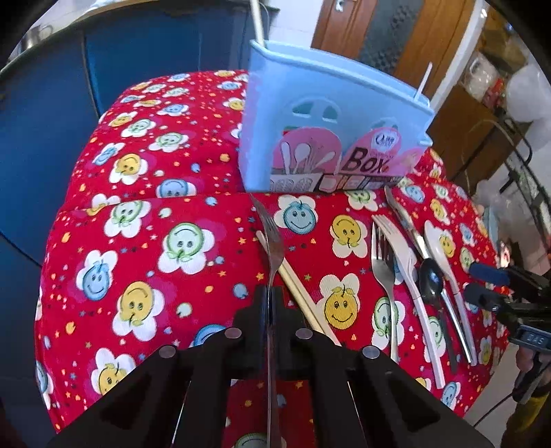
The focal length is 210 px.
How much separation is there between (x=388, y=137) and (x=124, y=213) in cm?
21.7

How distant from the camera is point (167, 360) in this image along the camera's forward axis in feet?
0.20

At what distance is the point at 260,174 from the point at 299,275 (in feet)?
0.26

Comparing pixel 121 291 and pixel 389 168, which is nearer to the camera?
pixel 121 291

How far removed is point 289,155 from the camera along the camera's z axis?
0.457ft

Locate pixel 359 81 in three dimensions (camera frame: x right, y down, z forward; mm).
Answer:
(52, -91, 93)

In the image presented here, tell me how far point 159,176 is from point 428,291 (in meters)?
0.26

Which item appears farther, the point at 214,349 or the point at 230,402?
the point at 230,402

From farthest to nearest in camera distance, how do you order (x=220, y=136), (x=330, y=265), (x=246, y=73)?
(x=246, y=73) > (x=220, y=136) > (x=330, y=265)

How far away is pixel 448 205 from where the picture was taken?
0.22 metres

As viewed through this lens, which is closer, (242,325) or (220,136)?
(242,325)

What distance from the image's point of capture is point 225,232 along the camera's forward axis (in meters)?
0.15

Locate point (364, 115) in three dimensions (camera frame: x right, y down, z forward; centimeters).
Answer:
(6.3, -8.1, 11.6)

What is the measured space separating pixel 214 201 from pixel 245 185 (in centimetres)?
3.6

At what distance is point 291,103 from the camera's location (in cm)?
10.7

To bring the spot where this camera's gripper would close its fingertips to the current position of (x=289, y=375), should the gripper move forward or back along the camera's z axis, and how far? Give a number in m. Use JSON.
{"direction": "back", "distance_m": 0.067}

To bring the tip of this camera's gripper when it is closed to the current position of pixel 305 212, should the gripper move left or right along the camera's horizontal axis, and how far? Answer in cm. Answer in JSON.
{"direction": "right", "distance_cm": 2.8}

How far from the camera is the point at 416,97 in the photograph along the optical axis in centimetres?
15.7

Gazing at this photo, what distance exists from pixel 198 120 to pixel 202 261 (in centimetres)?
17.3

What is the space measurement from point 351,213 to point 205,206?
0.392ft

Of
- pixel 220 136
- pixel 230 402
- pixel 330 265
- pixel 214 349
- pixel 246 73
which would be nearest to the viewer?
pixel 214 349

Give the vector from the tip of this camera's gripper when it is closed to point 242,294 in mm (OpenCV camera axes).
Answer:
(-17, 1, -5)

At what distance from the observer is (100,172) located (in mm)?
154

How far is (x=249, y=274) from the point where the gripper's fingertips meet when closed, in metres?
0.02

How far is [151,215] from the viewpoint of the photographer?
142 mm

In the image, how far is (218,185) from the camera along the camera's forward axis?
18.5cm

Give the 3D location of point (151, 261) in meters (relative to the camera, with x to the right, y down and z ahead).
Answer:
(-0.080, 0.017, 0.126)
